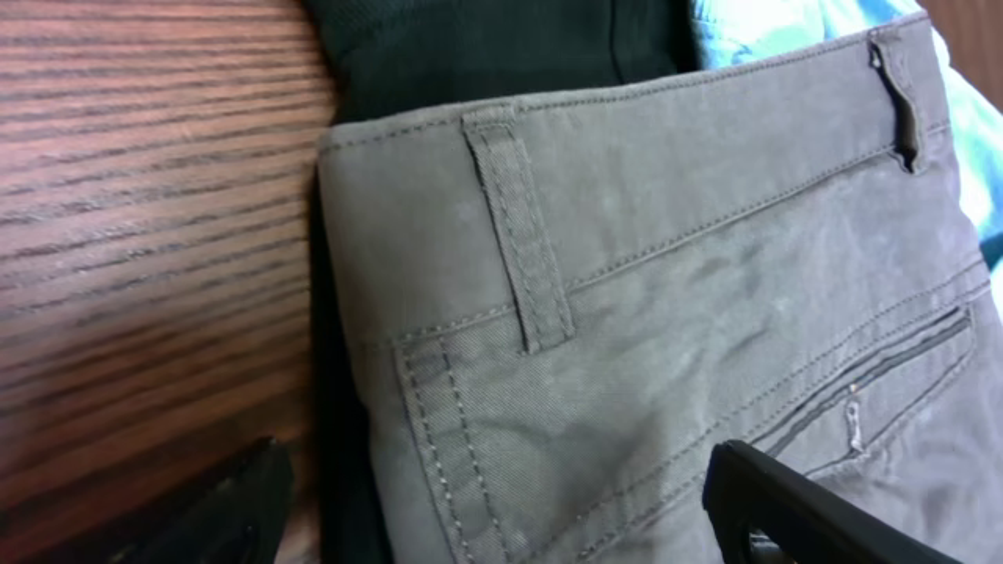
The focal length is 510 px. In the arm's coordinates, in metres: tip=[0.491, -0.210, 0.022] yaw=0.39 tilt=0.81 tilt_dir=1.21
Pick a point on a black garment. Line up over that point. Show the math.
Black garment: at (423, 54)
Going straight down, the gripper lands at: (494, 466)
Error right in the image ≈ -0.015 m
Error up in the image ≈ 0.080 m
Image right, in the arm's axes = (cos(yaw), sin(yaw)) = (cos(0.39), sin(0.39)) = (0.925, 0.380)
Image up, in the arm's axes = (-sin(yaw), cos(yaw)) = (-0.380, 0.925)
Move = error right · image right + error up · image up = -0.015 · (0.925, 0.380) + 0.080 · (-0.380, 0.925) = (-0.044, 0.068) m
Goal = tip + move = (0.491, -0.210) + (-0.044, 0.068) = (0.447, -0.142) m
Distance to move = √((-0.044)² + 0.068²) = 0.081 m
Already lined up (within 0.02 m)? 0.081 ≥ 0.02, so no
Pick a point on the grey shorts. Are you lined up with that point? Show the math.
Grey shorts: at (660, 271)
Going straight down, the gripper lands at: (494, 466)
Error right in the image ≈ 0.039 m
Error up in the image ≈ 0.039 m
Image right, in the arm's axes = (cos(yaw), sin(yaw)) = (cos(0.39), sin(0.39)) = (0.925, 0.380)
Image up, in the arm's axes = (-sin(yaw), cos(yaw)) = (-0.380, 0.925)
Move = error right · image right + error up · image up = 0.039 · (0.925, 0.380) + 0.039 · (-0.380, 0.925) = (0.021, 0.051) m
Goal = tip + move = (0.491, -0.210) + (0.021, 0.051) = (0.512, -0.159) m
Distance to move = √(0.021² + 0.051²) = 0.055 m
Lined up (within 0.02 m)? 0.055 ≥ 0.02, so no
